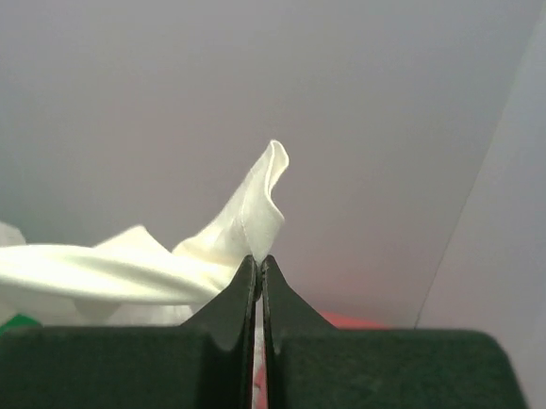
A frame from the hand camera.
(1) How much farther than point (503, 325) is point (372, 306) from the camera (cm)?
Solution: 27.0
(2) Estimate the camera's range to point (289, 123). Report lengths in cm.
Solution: 59.4
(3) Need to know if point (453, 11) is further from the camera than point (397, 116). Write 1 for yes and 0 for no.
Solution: 0
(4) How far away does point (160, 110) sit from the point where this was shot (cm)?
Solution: 60.3
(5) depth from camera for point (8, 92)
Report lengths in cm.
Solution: 60.9
